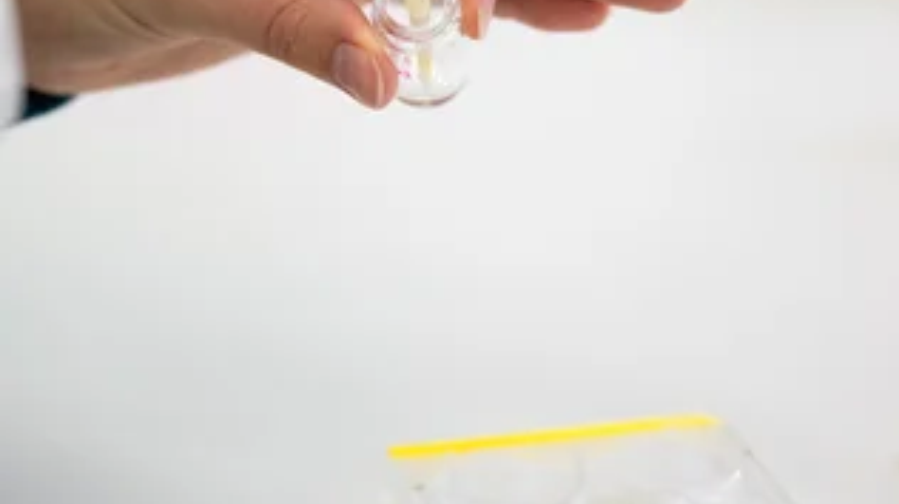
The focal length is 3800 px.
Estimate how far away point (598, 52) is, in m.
1.187
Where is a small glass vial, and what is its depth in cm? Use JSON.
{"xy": [425, 41], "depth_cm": 88.5}
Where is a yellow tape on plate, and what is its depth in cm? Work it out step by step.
Pixel: (553, 437)
Edges: (388, 454), (721, 420)
Size in pixels = sqrt((721 - 388)^2 + (454 - 420)^2) = 335 px
True size ≈ 8.1 cm
Distance from the camera = focal length * true size / size in pixels = 3800 * 8.1 / 335 = 91.9 cm
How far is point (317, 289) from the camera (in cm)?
102.2
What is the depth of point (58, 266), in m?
1.037
